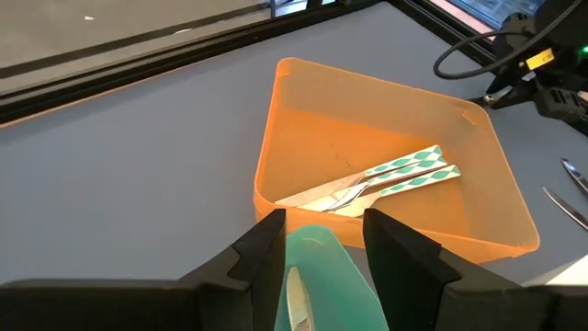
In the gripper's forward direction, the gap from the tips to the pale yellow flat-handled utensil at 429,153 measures 26.0 cm.
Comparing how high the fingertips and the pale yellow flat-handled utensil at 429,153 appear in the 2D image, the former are lower.
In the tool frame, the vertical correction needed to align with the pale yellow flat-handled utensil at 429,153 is 5.3 cm down.
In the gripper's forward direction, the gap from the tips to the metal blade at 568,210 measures 24.5 cm.
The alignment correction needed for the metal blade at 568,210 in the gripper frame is 34.1 cm to the right and 12.6 cm down.
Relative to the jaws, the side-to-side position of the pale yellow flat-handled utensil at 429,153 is 15.5 cm to the right.
